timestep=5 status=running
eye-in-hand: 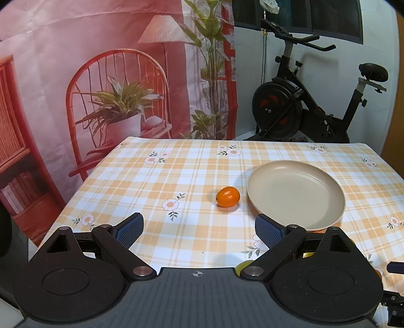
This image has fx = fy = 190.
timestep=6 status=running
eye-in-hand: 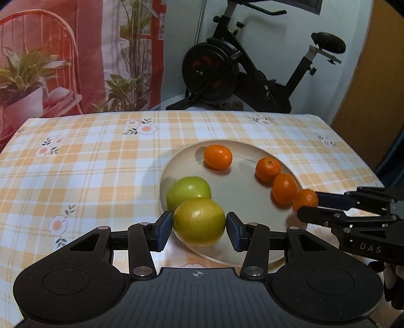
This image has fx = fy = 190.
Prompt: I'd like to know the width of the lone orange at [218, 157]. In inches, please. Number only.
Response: 1.6

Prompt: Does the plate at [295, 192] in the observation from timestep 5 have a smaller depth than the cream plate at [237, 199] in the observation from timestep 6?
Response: No.

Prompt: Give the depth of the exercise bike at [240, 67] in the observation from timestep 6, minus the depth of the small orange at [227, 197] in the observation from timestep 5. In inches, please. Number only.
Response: 31.5

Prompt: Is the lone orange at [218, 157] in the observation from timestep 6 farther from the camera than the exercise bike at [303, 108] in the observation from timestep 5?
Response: No.

